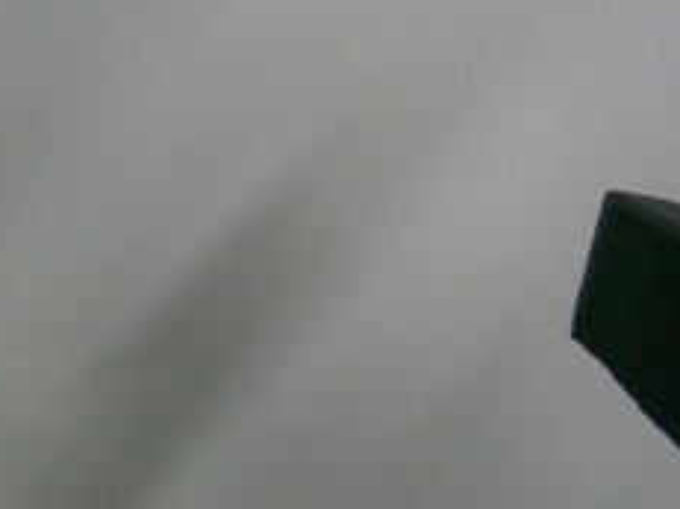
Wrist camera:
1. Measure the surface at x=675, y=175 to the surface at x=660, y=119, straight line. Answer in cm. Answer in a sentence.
Taking depth into account, the surface at x=675, y=175 and the surface at x=660, y=119 are 1.6 centimeters apart.
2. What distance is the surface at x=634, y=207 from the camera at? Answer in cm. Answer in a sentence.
In camera coordinates, the surface at x=634, y=207 has a depth of 9.0 centimeters.
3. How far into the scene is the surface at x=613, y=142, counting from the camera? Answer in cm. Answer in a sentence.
The distance between the lens and the surface at x=613, y=142 is 18.3 centimeters.
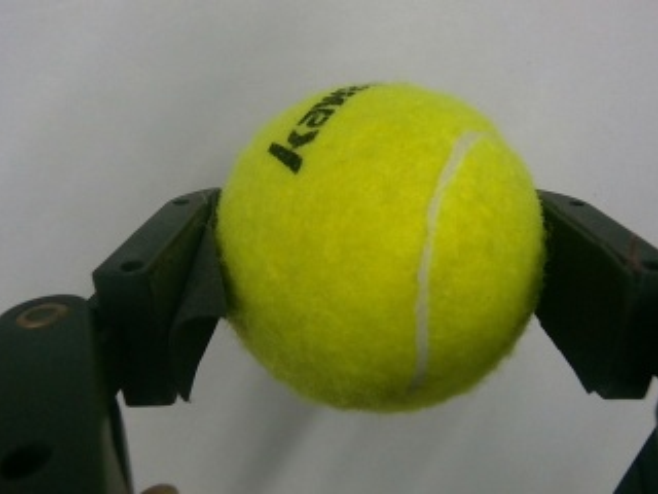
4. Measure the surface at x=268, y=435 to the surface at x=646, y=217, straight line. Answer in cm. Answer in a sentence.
Taking depth into account, the surface at x=268, y=435 and the surface at x=646, y=217 are 16.4 centimeters apart.
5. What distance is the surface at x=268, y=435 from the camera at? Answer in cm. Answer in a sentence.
In camera coordinates, the surface at x=268, y=435 has a depth of 16.2 centimeters.
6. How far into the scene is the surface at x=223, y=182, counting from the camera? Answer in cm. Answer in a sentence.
The distance between the lens and the surface at x=223, y=182 is 15.9 centimeters.
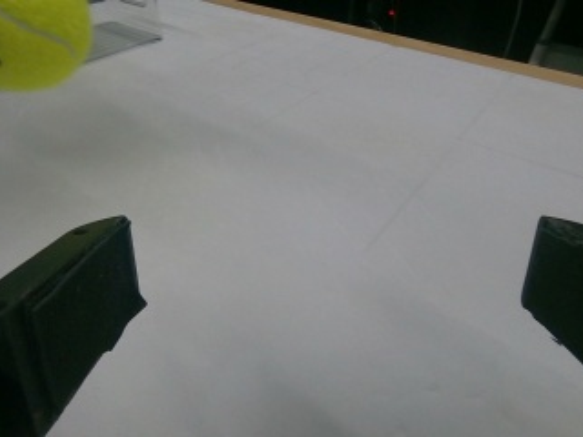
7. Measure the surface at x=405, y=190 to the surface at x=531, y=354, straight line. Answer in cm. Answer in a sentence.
Taking depth into account, the surface at x=405, y=190 and the surface at x=531, y=354 are 10.5 centimeters apart.
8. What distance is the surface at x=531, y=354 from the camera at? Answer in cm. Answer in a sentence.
In camera coordinates, the surface at x=531, y=354 has a depth of 14.8 centimeters.
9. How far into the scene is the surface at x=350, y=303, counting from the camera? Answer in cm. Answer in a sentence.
The distance between the lens and the surface at x=350, y=303 is 16.5 centimeters.
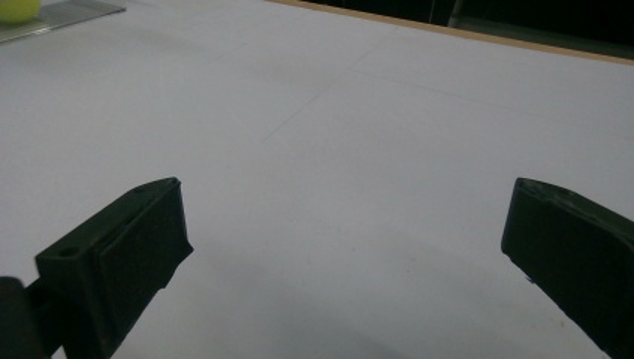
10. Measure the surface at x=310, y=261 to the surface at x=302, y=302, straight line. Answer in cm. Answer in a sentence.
Taking depth into account, the surface at x=310, y=261 and the surface at x=302, y=302 are 2.0 centimeters apart.
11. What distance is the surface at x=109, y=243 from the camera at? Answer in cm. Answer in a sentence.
In camera coordinates, the surface at x=109, y=243 has a depth of 6.0 centimeters.
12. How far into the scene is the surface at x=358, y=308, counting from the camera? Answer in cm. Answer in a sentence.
The distance between the lens and the surface at x=358, y=308 is 13.1 centimeters.
